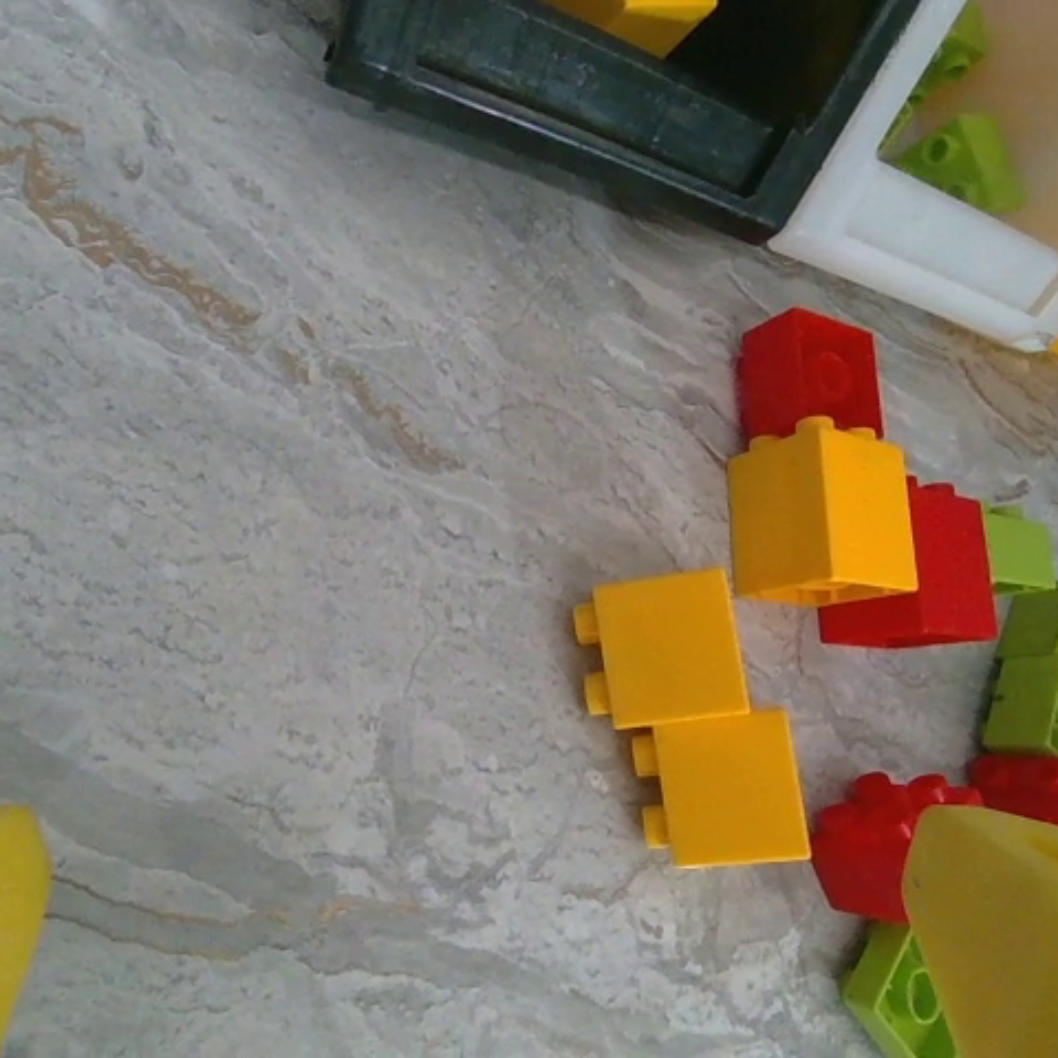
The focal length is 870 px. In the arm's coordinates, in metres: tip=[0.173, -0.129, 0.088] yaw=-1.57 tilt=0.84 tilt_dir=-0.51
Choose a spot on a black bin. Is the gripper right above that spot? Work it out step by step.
Black bin: pixel (719, 131)
Where the gripper would land: (269, 814)
Offset right in the image ≈ 0.085 m
Offset up in the image ≈ 0.152 m
Image right, in the arm's axes = (cos(yaw), sin(yaw)) = (cos(-1.57), sin(-1.57)) = (0.001, -1.000)
Image up, in the arm's axes = (-sin(yaw), cos(yaw)) = (1.000, 0.001)
Move = offset right × image right + offset up × image up = 0.085 × (0.001, -1.000) + 0.152 × (1.000, 0.001) = (0.152, -0.085) m
Goal = tip + move = (0.173, -0.129) + (0.152, -0.085) = (0.325, -0.214) m
Distance to move = √(0.152² + (-0.085)²) = 0.174 m
Lined up (within 0.02 m)? 0.174 ≥ 0.02, so no
